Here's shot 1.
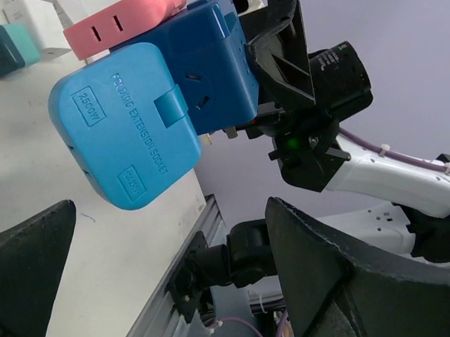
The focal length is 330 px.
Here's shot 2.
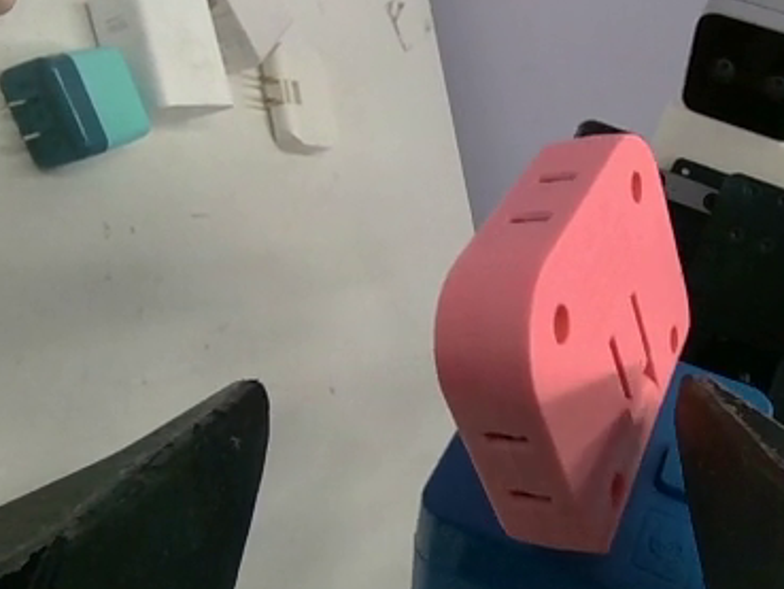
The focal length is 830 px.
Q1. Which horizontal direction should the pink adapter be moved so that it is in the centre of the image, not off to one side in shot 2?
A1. Left

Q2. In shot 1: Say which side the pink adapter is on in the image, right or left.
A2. Left

